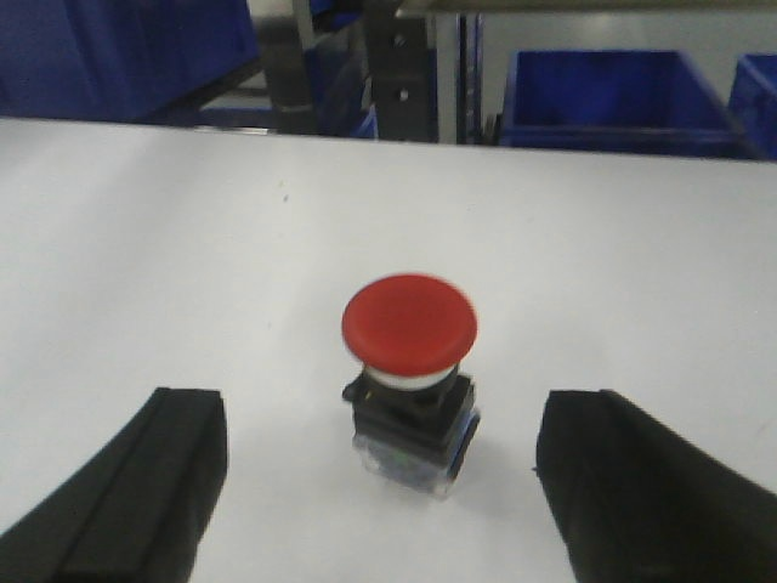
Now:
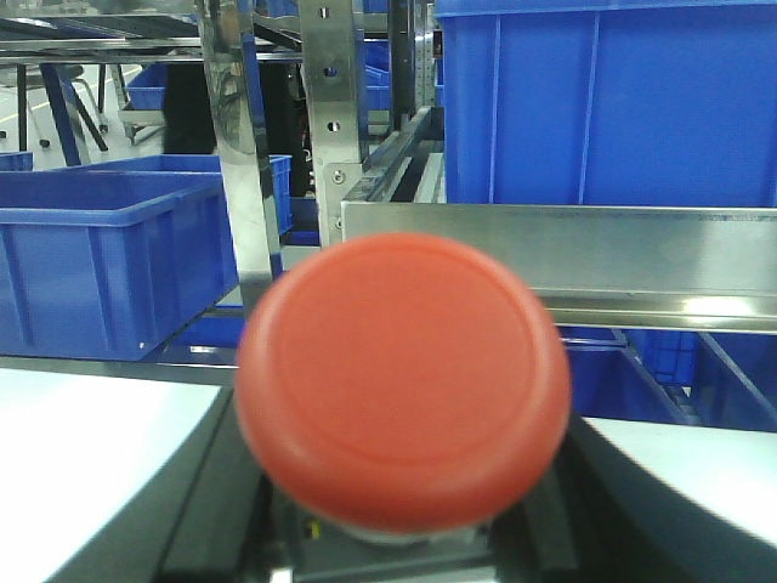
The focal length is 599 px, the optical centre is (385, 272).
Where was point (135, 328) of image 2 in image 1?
[128, 83]
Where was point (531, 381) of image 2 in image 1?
moved
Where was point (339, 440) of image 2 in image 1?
moved
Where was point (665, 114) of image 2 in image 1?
out of view
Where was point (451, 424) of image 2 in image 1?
moved
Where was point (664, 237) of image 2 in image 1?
out of view
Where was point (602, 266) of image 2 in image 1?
out of view
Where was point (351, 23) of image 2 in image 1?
out of view
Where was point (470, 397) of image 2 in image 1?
moved
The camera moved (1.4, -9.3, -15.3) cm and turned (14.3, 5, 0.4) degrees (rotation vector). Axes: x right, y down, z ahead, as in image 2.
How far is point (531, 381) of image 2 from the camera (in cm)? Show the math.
In image 1: it moved, so can't triangulate
Depth ≈ 7.6 cm
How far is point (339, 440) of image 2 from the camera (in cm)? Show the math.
In image 1: it moved, so can't triangulate
Depth ≈ 7.1 cm
